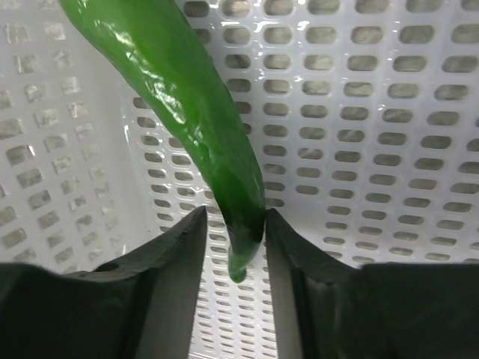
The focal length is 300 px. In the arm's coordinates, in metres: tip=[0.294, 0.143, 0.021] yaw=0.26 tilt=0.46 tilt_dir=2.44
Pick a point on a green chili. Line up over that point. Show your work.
Green chili: at (145, 37)
Where the gripper would land: (234, 214)
Gap right in the picture ≈ -0.019 m
Gap up in the picture ≈ 0.083 m
Picture right, in the arm's axes = (cos(yaw), sin(yaw)) = (cos(0.26), sin(0.26)) = (0.966, 0.257)
Picture up, in the arm's axes = (-sin(yaw), cos(yaw)) = (-0.257, 0.966)
Move = gap right * picture right + gap up * picture up = -0.019 * (0.966, 0.257) + 0.083 * (-0.257, 0.966) = (-0.040, 0.075) m
New position = tip + move = (0.294, 0.143) + (-0.040, 0.075) = (0.254, 0.218) m
Distance to move = sqrt((-0.040)^2 + 0.075^2) = 0.085 m
Lined up already (within 0.02 m)? 0.085 >= 0.02, so no
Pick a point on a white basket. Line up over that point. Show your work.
White basket: at (370, 162)
Where the gripper would land: (234, 214)
Gap right in the picture ≈ 0.060 m
Gap up in the picture ≈ 0.034 m
Picture right, in the arm's axes = (cos(yaw), sin(yaw)) = (cos(0.26), sin(0.26)) = (0.966, 0.257)
Picture up, in the arm's axes = (-sin(yaw), cos(yaw)) = (-0.257, 0.966)
Move = gap right * picture right + gap up * picture up = 0.060 * (0.966, 0.257) + 0.034 * (-0.257, 0.966) = (0.049, 0.048) m
New position = tip + move = (0.294, 0.143) + (0.049, 0.048) = (0.343, 0.191) m
Distance to move = sqrt(0.049^2 + 0.048^2) = 0.069 m
Lined up already (within 0.02 m)? 0.069 >= 0.02, so no
